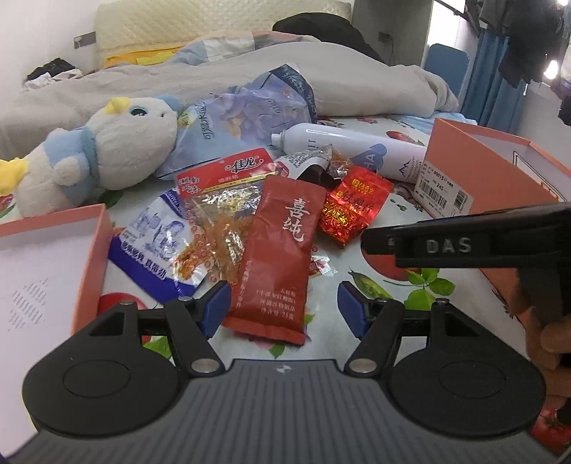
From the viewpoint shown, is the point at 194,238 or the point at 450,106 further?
the point at 450,106

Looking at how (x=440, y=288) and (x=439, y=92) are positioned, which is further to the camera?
(x=439, y=92)

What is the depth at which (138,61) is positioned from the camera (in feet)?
3.525

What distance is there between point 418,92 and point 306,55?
350 millimetres

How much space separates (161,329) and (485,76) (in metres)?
2.739

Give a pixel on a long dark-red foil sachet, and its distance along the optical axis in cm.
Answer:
[280,257], 20.3 cm

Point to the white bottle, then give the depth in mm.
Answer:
[352, 152], 333 mm

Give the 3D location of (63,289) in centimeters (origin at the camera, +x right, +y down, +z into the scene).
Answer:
(-19.2, 5.6, 16.6)

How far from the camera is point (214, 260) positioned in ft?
0.689

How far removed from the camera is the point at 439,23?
4.301 feet

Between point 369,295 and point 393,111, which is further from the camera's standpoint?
point 393,111

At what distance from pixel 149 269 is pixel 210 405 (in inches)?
7.05

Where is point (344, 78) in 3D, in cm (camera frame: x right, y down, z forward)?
(14.3, -35.2, 56.8)

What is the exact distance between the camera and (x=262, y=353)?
0.161 meters

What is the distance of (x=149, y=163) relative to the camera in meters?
0.266

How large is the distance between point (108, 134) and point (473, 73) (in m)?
2.720

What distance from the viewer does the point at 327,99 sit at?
1.708ft

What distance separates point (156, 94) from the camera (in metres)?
0.389

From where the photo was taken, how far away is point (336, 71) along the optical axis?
0.612 meters
